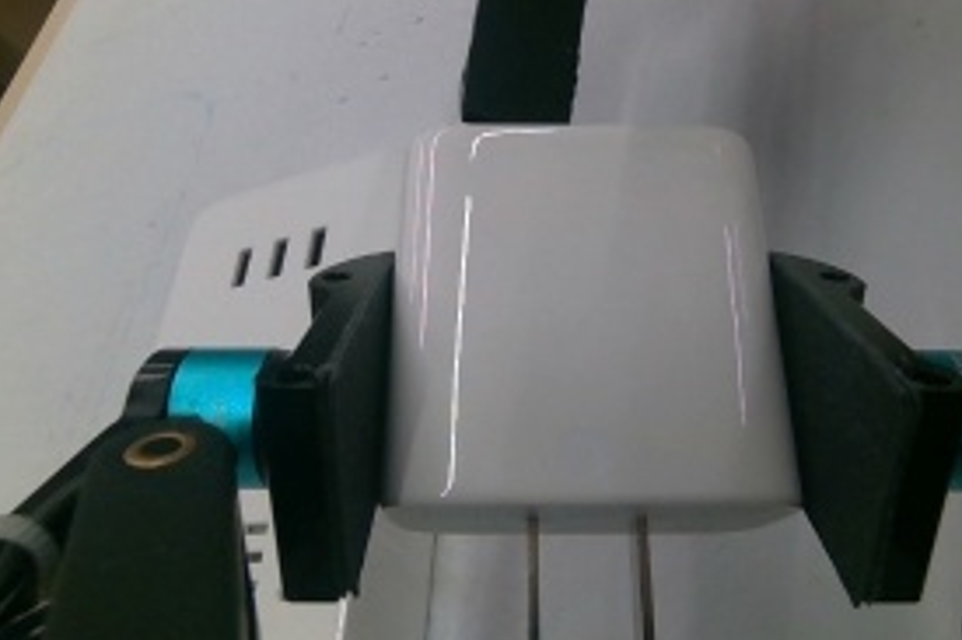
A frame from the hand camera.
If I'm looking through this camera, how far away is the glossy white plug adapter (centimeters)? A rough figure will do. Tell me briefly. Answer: Maybe 8 centimeters.
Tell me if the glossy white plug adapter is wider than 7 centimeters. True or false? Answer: false
